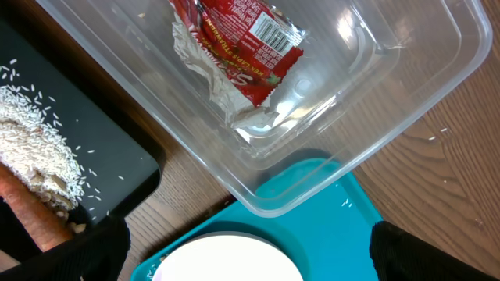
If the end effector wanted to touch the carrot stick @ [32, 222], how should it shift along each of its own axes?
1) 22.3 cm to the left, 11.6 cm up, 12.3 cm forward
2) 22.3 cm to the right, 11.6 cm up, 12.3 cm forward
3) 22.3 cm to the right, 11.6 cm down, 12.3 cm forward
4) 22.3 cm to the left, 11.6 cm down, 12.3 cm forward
4)
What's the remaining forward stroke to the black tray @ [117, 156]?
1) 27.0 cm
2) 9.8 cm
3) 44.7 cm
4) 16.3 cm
4)
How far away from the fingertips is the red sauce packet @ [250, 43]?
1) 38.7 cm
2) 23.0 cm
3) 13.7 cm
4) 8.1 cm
3)
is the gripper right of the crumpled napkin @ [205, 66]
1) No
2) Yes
2)
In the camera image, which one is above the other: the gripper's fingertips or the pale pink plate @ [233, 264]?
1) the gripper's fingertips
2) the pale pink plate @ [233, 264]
1)
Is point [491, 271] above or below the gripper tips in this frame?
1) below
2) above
1)
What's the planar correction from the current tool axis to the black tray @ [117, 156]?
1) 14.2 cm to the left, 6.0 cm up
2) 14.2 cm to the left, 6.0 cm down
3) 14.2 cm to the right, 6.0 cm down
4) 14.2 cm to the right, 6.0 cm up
2)
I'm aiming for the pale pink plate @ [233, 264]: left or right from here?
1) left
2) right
1)
